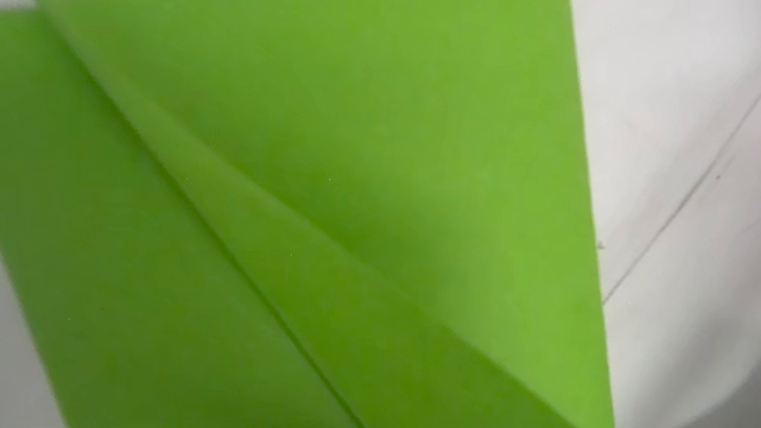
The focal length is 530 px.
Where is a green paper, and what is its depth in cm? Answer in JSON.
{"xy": [277, 165], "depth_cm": 8.2}
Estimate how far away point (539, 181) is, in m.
0.102
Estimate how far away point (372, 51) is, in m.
0.085
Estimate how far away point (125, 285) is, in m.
0.076
